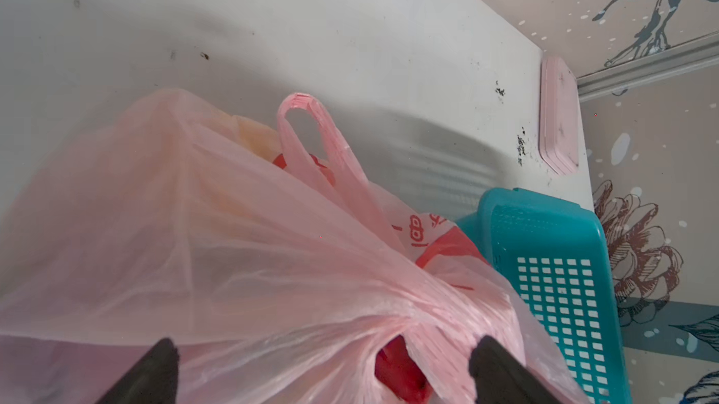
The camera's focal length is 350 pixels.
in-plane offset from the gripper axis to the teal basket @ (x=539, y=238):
0.276 m right, then 0.196 m down.
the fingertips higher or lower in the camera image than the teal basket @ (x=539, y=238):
Lower.
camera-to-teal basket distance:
0.437 m.
